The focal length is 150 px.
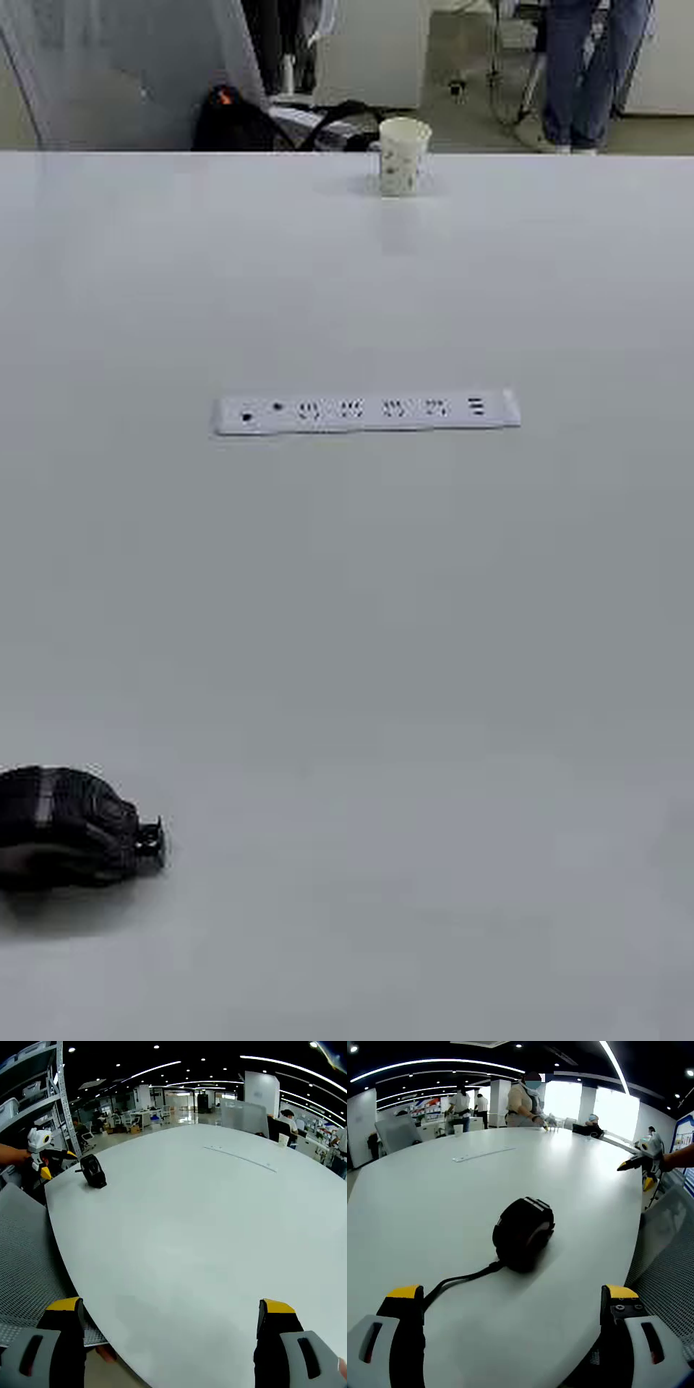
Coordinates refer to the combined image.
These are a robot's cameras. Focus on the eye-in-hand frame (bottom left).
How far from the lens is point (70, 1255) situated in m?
0.214

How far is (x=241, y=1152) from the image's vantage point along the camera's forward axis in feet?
1.540

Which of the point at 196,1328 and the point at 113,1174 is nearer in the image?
the point at 196,1328

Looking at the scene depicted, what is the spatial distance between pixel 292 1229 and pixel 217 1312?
0.205 metres

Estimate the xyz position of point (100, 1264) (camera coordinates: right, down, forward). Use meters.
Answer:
(-0.110, 0.074, 0.201)

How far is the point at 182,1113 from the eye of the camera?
4.603 m

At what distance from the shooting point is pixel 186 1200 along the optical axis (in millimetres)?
292

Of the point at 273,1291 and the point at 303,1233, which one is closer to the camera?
the point at 273,1291

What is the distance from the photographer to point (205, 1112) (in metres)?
4.669

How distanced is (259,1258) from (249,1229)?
55mm

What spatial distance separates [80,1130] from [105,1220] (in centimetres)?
481.0

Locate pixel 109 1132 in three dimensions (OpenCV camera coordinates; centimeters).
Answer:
(-211.4, -277.7, 426.8)

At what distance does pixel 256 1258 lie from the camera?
0.629 feet

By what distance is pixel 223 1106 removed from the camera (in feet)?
2.914

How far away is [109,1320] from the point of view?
0.141 meters

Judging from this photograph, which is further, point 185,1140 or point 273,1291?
point 185,1140

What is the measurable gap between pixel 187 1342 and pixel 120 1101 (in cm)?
657.6
